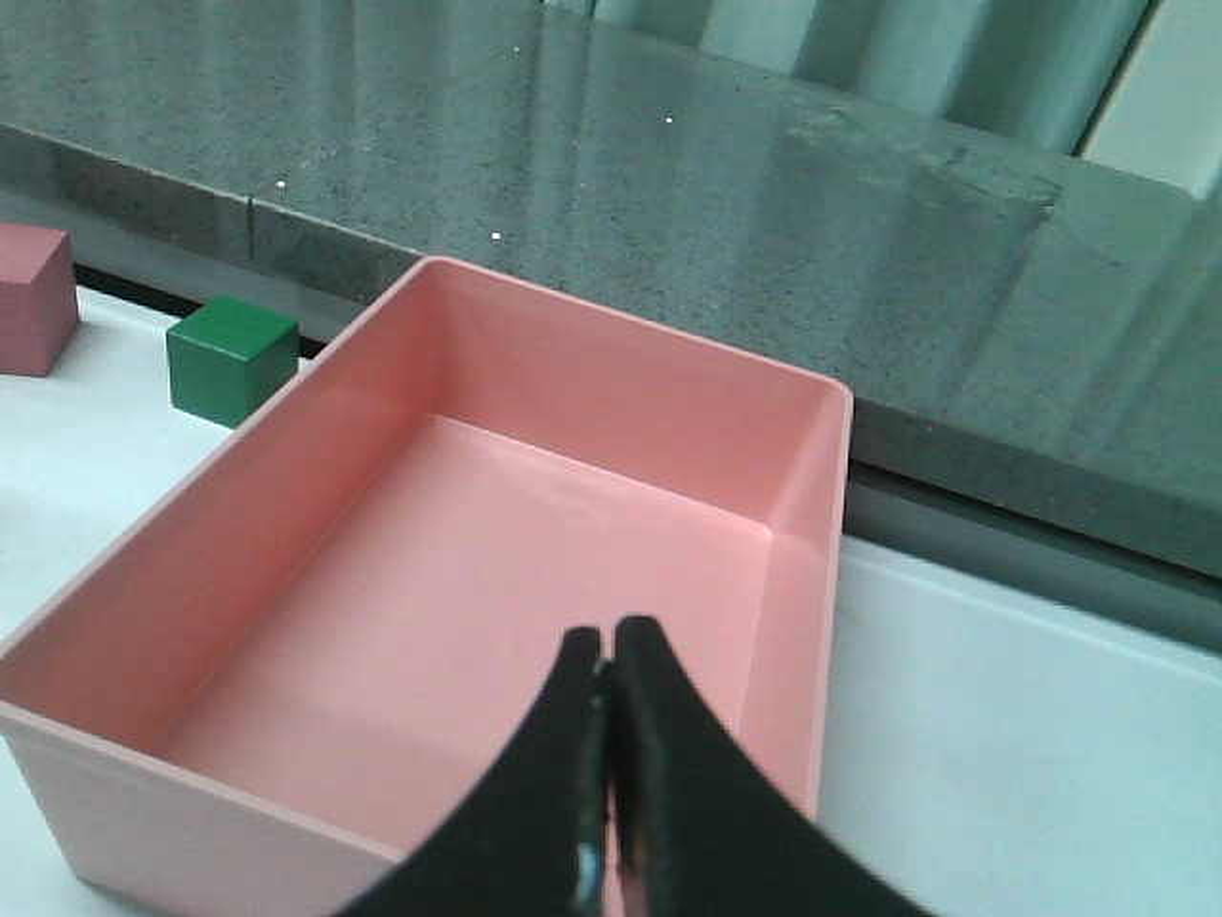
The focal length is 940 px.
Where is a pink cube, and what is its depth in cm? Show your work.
Position in the image: (41, 316)
Endpoints: (40, 228), (40, 375)
Apparent span = 375 - 228 = 147 px
Physical span: about 8.1 cm
Distance = focal length * physical span / apparent span = 940 * 8.1 / 147 = 51.8 cm
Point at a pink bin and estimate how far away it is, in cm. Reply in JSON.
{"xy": [270, 688], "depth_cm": 38.7}
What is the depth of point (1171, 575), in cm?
52.5
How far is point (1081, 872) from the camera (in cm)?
40.7
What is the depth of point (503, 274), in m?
0.525
